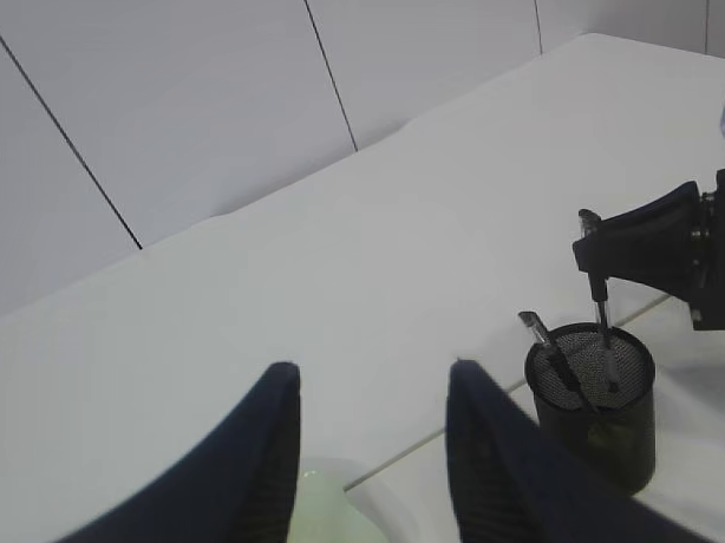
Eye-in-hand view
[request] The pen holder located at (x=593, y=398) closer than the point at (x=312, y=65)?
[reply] yes
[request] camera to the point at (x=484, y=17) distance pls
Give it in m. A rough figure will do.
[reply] 0.99 m
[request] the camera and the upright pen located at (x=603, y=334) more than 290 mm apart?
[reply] yes
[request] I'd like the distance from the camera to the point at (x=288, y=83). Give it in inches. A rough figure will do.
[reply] 36 in
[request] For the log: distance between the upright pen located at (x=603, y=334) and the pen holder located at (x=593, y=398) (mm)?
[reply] 49 mm
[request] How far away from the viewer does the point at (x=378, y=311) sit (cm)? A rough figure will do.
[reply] 67 cm
